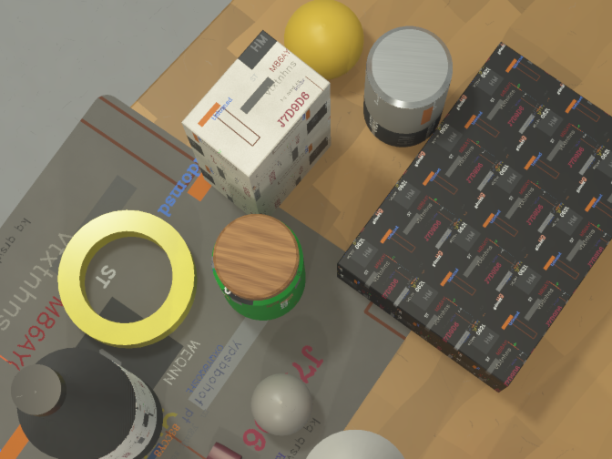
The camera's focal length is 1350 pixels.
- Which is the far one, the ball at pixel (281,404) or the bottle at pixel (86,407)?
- Of the two, the ball at pixel (281,404) and the bottle at pixel (86,407), the farther is the ball.
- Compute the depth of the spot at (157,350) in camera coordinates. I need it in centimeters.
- Measured from the camera, the spot at (157,350) is 110.8 centimeters away.
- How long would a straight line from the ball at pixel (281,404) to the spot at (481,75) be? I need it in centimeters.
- The Euclidean distance from the ball at pixel (281,404) to the spot at (481,75) measures 30.6 centimeters.
